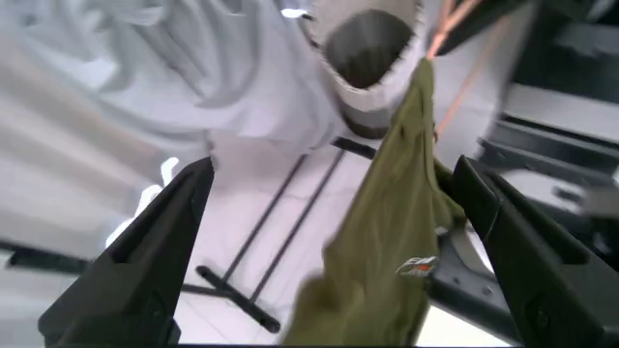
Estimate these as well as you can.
1. Can you tell if the surface at x=46, y=175 is closer to the camera than the surface at x=442, y=322?
Nope
2. Distance from camera to the surface at x=58, y=108: does it exceed 54 cm?
Yep
3. How far is the surface at x=220, y=325 from where the picture was taken? Use cm. Leave out the unit.
113.8
4. Say whether the surface at x=209, y=309 is located less than 90 cm from the camera that shot this.
Nope
5. Can you tell if the surface at x=209, y=292 is more than 150 cm away from the camera?
Nope
6. From this vantage point, how far off is the surface at x=275, y=305? Use cm. Leave out the unit.
111.7
